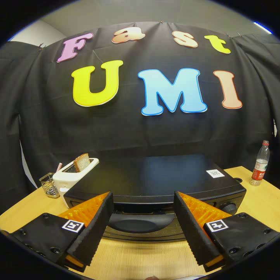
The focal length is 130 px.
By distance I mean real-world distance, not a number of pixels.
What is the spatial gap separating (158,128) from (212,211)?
0.519 meters

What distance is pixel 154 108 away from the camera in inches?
22.15

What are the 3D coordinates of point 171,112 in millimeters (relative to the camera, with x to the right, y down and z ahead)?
(148, -149, 564)

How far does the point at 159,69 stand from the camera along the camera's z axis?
1.727 ft

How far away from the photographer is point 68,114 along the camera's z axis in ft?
1.867

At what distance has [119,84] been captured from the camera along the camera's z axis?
21.39 inches

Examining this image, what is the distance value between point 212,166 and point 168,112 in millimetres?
383

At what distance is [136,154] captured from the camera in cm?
60.0

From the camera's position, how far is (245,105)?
534 millimetres

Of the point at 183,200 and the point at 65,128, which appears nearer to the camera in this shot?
the point at 183,200

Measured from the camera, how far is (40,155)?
60.5cm

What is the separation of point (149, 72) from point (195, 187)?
1.941 feet

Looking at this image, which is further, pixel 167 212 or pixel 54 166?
pixel 54 166

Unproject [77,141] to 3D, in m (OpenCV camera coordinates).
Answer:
(-0.325, 0.007, 0.595)

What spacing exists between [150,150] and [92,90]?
0.446 m

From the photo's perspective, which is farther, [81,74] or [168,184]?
[81,74]

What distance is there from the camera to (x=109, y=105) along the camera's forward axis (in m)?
0.562

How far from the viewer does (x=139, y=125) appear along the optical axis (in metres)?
0.577

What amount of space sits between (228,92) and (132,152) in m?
0.661

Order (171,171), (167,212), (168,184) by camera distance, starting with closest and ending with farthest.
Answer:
(167,212), (168,184), (171,171)

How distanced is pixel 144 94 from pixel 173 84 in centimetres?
15.8

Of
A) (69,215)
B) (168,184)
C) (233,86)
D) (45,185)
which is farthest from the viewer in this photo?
(233,86)

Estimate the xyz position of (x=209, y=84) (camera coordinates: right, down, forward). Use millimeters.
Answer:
(366, -347, 530)
